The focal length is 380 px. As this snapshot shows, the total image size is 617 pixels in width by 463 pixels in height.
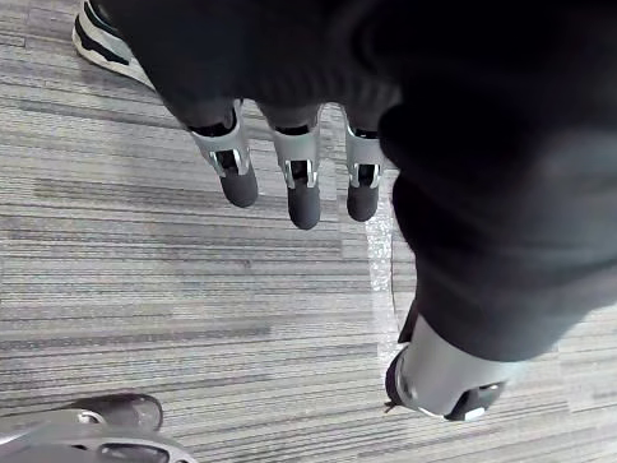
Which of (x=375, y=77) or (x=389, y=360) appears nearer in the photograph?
(x=375, y=77)

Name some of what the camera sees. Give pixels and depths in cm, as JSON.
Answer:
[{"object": "striped grey floor", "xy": [121, 273], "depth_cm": 50.1}]

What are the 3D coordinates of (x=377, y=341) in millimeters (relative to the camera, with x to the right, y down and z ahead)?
(107, 168, 566)

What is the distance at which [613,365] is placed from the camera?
68.9 centimetres

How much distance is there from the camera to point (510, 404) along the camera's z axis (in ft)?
1.98

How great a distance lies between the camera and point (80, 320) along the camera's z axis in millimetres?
476

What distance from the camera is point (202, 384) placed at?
489mm

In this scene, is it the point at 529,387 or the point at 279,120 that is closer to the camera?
the point at 279,120

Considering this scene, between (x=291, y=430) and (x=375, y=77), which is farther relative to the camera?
(x=291, y=430)

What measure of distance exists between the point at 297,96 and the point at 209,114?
0.04 meters

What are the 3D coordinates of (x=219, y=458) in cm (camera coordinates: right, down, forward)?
(-11.1, 28.5, 47.1)

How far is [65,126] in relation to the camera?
53.4 centimetres

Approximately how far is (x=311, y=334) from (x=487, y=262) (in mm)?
503

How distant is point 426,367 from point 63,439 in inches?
8.27

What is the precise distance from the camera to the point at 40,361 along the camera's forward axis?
17.92 inches

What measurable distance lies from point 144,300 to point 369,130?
446 millimetres

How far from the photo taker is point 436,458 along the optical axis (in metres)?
0.54

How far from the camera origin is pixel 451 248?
6.4cm
